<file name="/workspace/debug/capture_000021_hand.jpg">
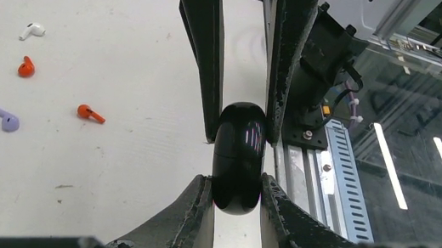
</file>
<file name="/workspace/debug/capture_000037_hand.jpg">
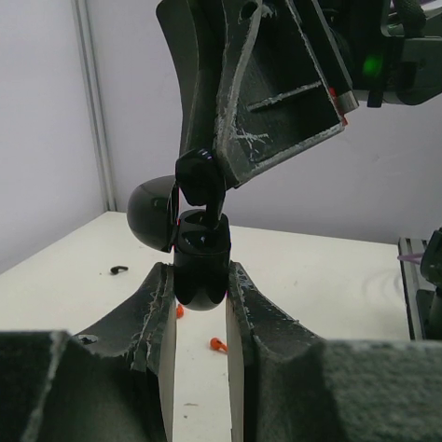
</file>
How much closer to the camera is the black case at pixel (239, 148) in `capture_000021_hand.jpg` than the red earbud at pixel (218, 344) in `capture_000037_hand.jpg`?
35.1 cm

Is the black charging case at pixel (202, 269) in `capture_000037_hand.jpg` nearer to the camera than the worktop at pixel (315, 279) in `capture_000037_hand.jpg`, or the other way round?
the black charging case

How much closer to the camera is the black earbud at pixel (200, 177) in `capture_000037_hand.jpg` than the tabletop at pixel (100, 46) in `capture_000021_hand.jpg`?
33.7 cm

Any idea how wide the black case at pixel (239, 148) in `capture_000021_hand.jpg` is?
2.0 cm

